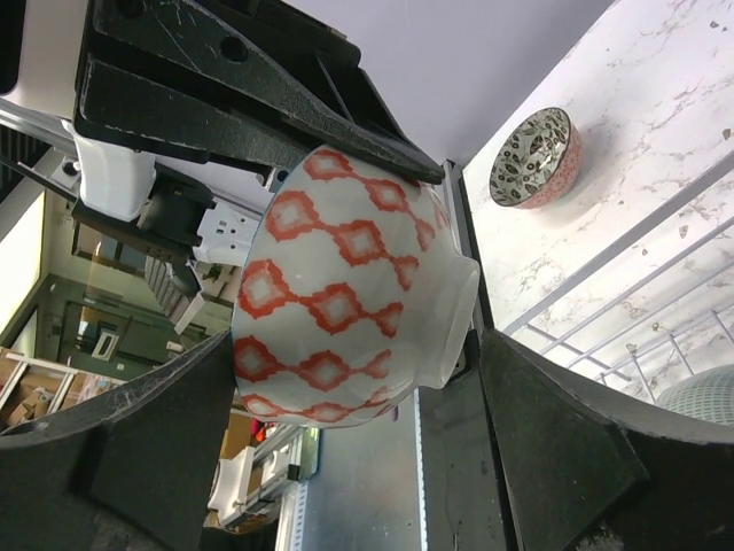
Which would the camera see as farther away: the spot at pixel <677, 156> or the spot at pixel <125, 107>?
The spot at pixel <677, 156>.
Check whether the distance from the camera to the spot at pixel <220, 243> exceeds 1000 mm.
No.
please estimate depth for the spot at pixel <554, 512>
Approximately 91 mm.
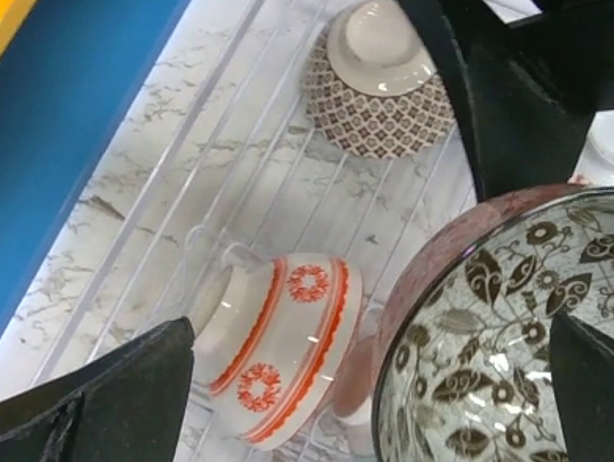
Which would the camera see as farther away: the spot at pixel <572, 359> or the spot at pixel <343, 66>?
The spot at pixel <343, 66>.
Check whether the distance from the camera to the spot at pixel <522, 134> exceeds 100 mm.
Yes.
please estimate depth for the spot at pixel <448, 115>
Approximately 416 mm.
